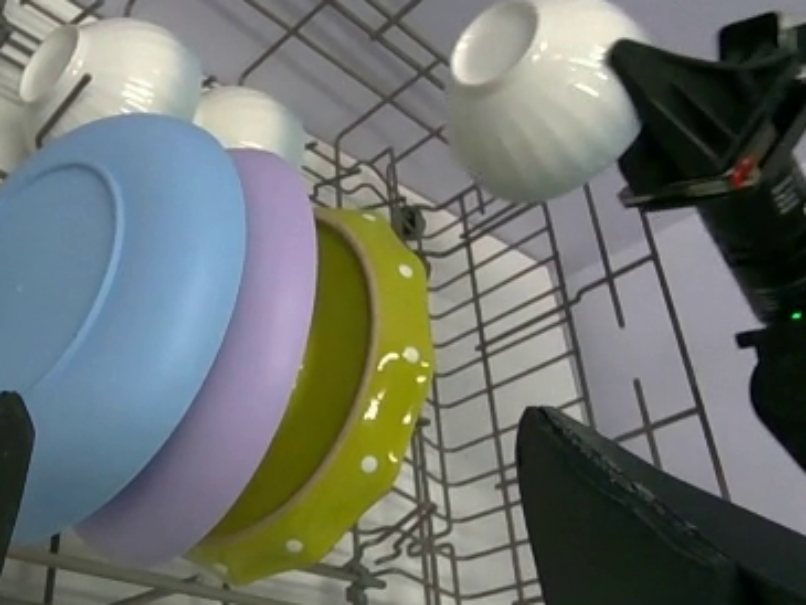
Q: Along the approach axis only, how far from the fingertips to the blue plate seen at (82, 296) (inches)? Answer in JSON.
A: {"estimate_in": 5.1}
Q: Which way to the glossy white ceramic bowl seen at (241, 115) from the tool tip, left or right? Answer in JSON.
A: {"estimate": "left"}
Q: Side offset from my fingertips to the lavender plate seen at (202, 469) (inches)? Answer in JSON. Use signs: + is right.
A: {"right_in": -1.3}
Q: If you want to line up with the blue plate seen at (82, 296), is it a left or a right move? Answer in JSON.
A: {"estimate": "left"}
Q: How much farther forward along the tool axis is the glossy white ceramic bowl seen at (241, 115) than the fingertips (inches)? Answer in JSON.
A: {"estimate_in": 14.0}
Q: what is distance of the lavender plate seen at (202, 469) to the camera
(in inches) Answer in JSON.
A: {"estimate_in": 12.4}
